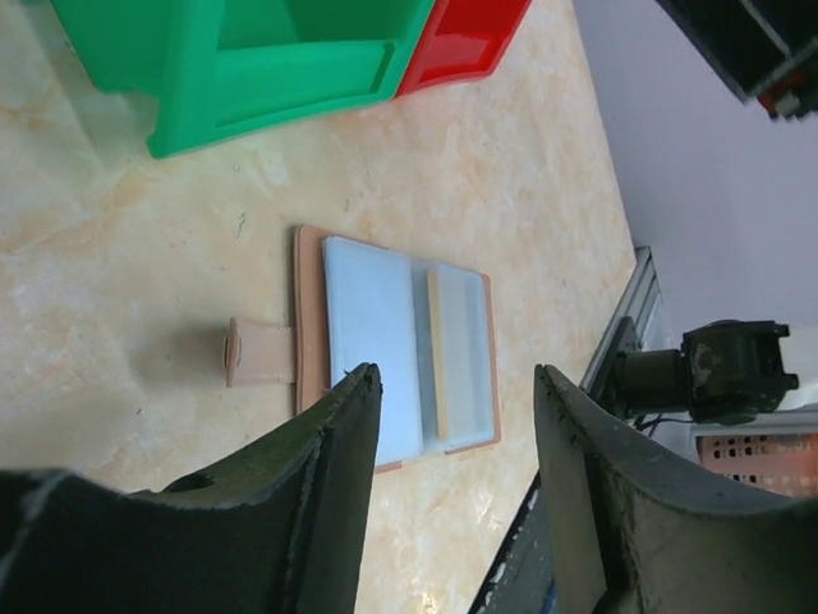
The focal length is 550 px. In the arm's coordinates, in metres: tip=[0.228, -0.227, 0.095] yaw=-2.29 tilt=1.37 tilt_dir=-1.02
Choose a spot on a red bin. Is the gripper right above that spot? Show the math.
Red bin: at (472, 26)
Going straight down, the gripper lands at: (254, 408)
Offset right in the picture ~ 0.067 m
Offset up in the picture ~ 0.203 m
Picture right, in the arm's axes = (cos(yaw), sin(yaw)) = (cos(-2.29), sin(-2.29)) = (-0.659, -0.752)
Picture up, in the arm's axes = (-sin(yaw), cos(yaw)) = (0.752, -0.659)
Move = offset right * picture right + offset up * picture up = 0.067 * (-0.659, -0.752) + 0.203 * (0.752, -0.659) = (0.109, -0.184) m
New position = tip + move = (0.228, -0.227) + (0.109, -0.184) = (0.337, -0.411) m
Distance to move = sqrt(0.109**2 + (-0.184)**2) = 0.214 m
Lined up (within 0.02 m)? 0.214 >= 0.02, so no
